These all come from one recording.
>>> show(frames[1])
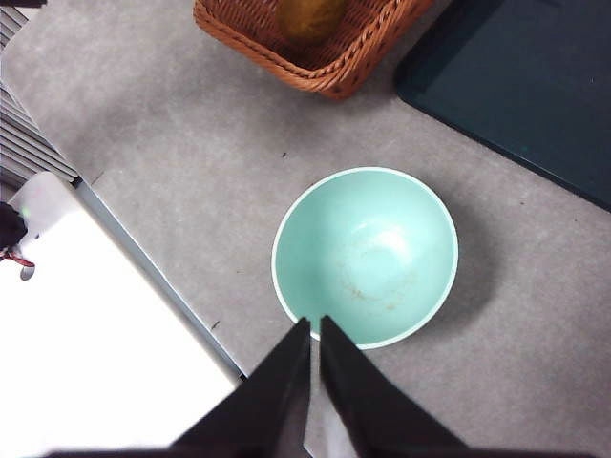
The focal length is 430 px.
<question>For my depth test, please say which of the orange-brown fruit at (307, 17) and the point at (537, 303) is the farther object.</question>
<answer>the orange-brown fruit at (307, 17)</answer>
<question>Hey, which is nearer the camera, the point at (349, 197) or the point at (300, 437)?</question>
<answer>the point at (300, 437)</answer>
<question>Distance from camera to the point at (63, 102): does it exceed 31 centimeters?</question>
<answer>yes</answer>
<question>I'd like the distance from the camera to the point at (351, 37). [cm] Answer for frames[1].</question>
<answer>39.7 centimeters</answer>
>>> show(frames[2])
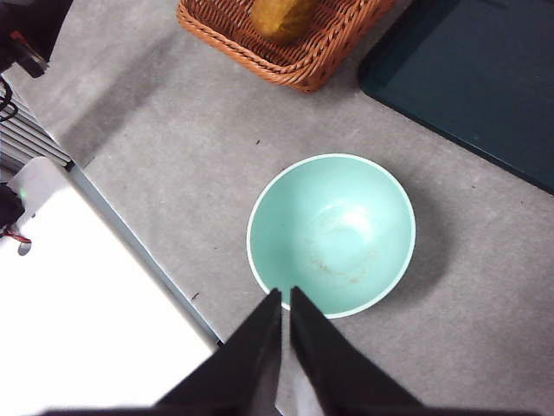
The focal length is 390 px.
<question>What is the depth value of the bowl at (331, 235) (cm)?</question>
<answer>32.7 centimeters</answer>
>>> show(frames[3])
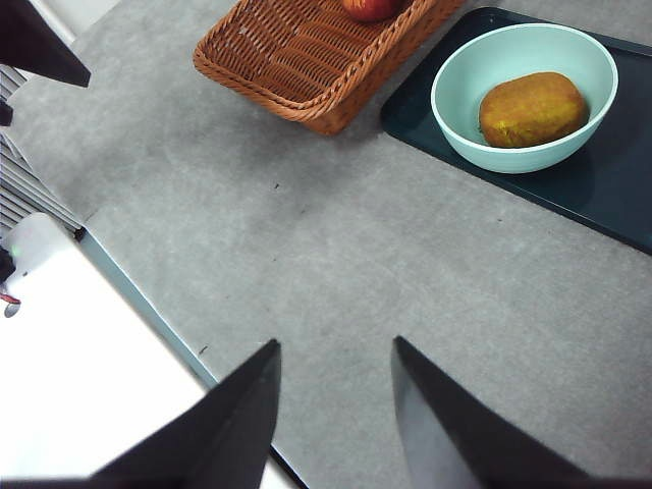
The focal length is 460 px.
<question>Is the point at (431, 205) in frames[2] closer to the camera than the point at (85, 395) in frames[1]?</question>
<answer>yes</answer>
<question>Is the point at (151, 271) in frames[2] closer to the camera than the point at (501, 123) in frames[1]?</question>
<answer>no</answer>
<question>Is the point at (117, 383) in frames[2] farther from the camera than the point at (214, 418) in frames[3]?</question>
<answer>yes</answer>
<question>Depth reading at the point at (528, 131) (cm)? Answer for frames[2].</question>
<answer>30.2 centimeters</answer>
